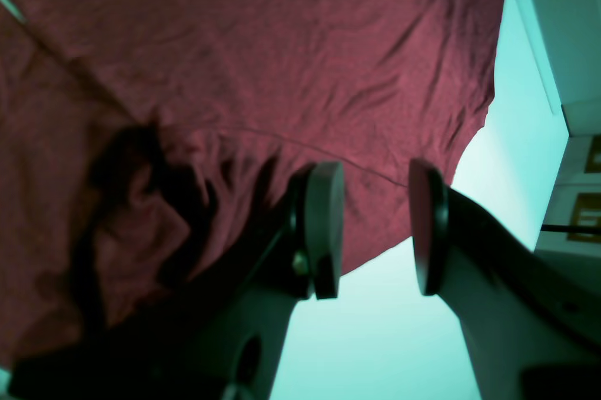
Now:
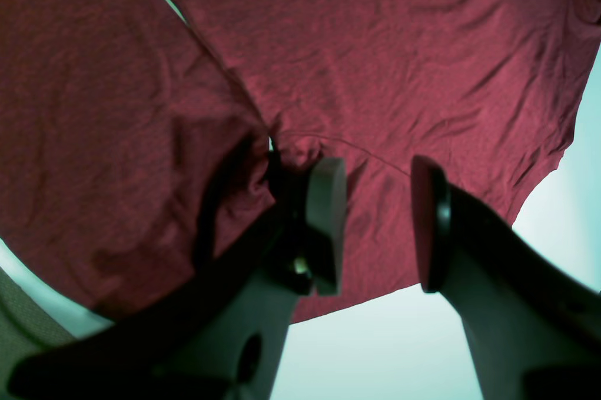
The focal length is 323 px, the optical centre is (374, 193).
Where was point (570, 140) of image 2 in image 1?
[492, 96]
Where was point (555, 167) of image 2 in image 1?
[482, 125]
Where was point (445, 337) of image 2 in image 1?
[402, 313]
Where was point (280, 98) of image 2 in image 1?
[153, 88]
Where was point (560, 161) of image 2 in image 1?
[486, 118]
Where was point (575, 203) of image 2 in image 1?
[505, 157]
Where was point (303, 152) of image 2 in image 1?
[197, 148]
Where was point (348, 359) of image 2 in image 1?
[302, 363]
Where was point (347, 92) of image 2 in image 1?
[242, 73]
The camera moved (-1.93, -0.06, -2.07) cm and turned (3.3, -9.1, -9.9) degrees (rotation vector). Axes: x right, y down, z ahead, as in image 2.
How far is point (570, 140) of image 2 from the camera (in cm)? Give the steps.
Same point in image 1: (492, 96)
Lens distortion: small
With the camera's turn undone = (492, 96) rotated by (-3.3, 9.1, 9.9) degrees = (567, 137)
Shift in x = 567 - 570 = -3 px, too small to triangulate
Depth ≈ 48.6 cm
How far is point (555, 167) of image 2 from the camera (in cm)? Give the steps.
Same point in image 1: (482, 125)
Lens distortion: small
With the camera's turn undone = (482, 125) rotated by (-3.3, 9.1, 9.9) degrees = (551, 165)
Shift in x = 551 - 555 = -4 px, too small to triangulate
Depth ≈ 46.7 cm
